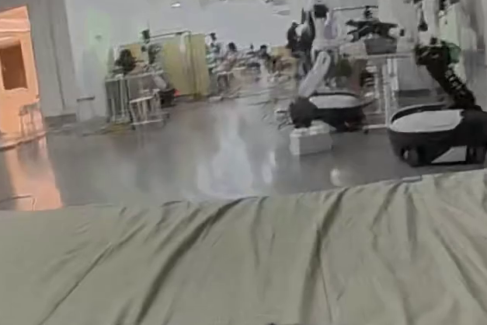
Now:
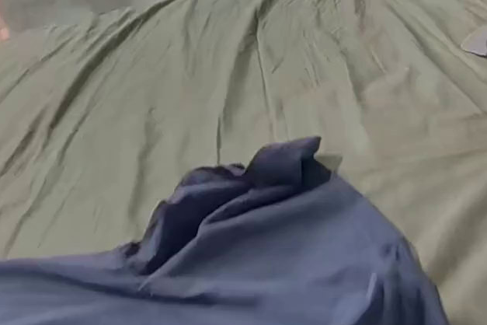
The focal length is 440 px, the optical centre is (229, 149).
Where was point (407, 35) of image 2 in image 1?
[452, 266]
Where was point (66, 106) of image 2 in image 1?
[148, 305]
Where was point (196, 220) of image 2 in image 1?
out of view
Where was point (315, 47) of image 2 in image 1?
[373, 275]
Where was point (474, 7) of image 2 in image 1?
out of view
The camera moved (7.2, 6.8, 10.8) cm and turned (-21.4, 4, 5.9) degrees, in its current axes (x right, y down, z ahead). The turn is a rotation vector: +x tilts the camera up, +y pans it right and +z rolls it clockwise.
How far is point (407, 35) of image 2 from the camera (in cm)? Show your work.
Same point in image 1: (452, 266)
Lens distortion: too large to triangulate
Estimated depth ≈ 60.7 cm
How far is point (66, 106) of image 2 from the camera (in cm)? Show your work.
Same point in image 1: (148, 305)
Lens distortion: too large to triangulate
Estimated depth ≈ 62.1 cm
